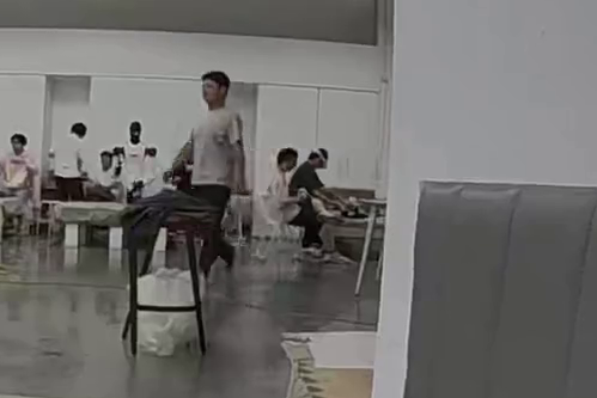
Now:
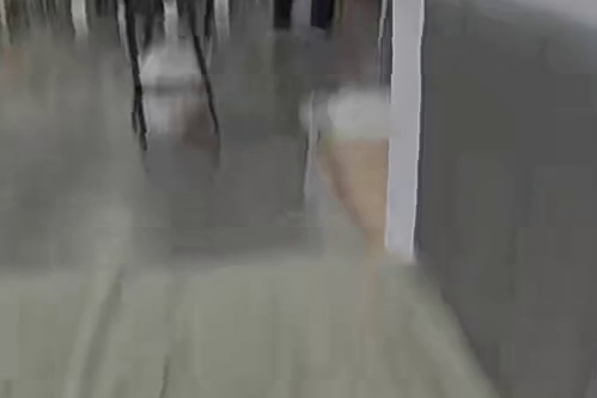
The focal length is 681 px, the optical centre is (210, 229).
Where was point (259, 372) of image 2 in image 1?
out of view
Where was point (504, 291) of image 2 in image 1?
out of view
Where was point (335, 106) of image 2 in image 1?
[314, 342]
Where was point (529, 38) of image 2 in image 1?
[502, 203]
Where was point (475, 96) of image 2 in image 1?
[460, 260]
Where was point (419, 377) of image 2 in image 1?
out of view
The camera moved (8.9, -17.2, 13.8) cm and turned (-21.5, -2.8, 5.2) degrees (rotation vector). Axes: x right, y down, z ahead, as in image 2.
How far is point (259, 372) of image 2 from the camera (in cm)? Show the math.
In image 1: out of view, so can't triangulate
Depth by eye ≈ 72.9 cm
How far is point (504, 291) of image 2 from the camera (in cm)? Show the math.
In image 1: out of view, so can't triangulate
Depth by eye ≈ 62.8 cm
